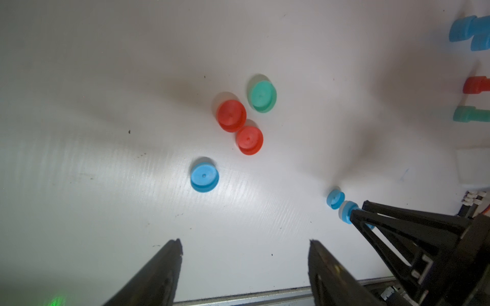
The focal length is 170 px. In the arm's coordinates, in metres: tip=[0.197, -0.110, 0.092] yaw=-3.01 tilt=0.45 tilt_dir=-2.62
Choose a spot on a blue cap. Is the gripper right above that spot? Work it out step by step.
Blue cap: at (204, 177)
Spot straight below the gripper: (210, 185)
Gap right in the picture ≈ -0.004 m
Gap up in the picture ≈ 0.009 m
Picture right, in the arm's axes = (cos(yaw), sin(yaw)) = (cos(-3.01), sin(-3.01)) = (-0.991, -0.131)
Picture up, in the arm's axes = (-sin(yaw), cos(yaw)) = (0.131, -0.991)
Move = gap right · picture right + gap up · picture up = -0.004 · (-0.991, -0.131) + 0.009 · (0.131, -0.991) = (0.005, -0.008) m
Goal = tip + move = (0.197, -0.110) + (0.005, -0.008) = (0.202, -0.118) m
Distance to move = √(0.005² + (-0.008)²) = 0.009 m
Lined up (within 0.02 m)? 0.009 < 0.02, so yes
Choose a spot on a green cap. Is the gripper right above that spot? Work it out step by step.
Green cap: at (262, 96)
Spot straight below the gripper: (210, 185)
Gap right in the picture ≈ 0.053 m
Gap up in the picture ≈ 0.076 m
Picture right, in the arm's axes = (cos(yaw), sin(yaw)) = (cos(-3.01), sin(-3.01)) = (-0.991, -0.131)
Picture up, in the arm's axes = (-sin(yaw), cos(yaw)) = (0.131, -0.991)
Move = gap right · picture right + gap up · picture up = 0.053 · (-0.991, -0.131) + 0.076 · (0.131, -0.991) = (-0.043, -0.082) m
Goal = tip + move = (0.197, -0.110) + (-0.043, -0.082) = (0.154, -0.192) m
Distance to move = √((-0.043)² + (-0.082)²) = 0.093 m
Lined up (within 0.02 m)? 0.093 ≥ 0.02, so no
